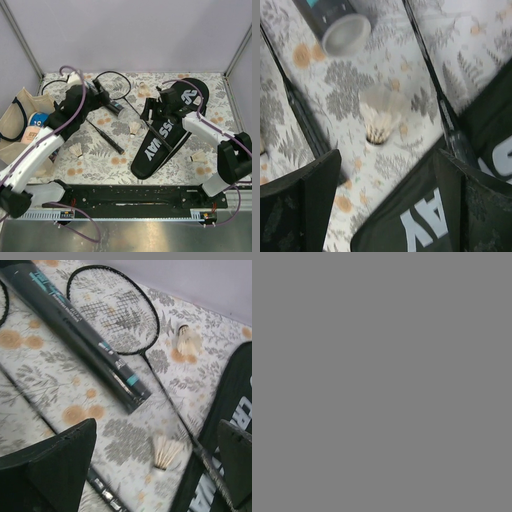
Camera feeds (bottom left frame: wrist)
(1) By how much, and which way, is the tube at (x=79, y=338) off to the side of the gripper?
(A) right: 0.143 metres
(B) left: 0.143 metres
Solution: B
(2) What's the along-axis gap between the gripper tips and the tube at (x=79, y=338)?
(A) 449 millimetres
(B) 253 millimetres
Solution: B
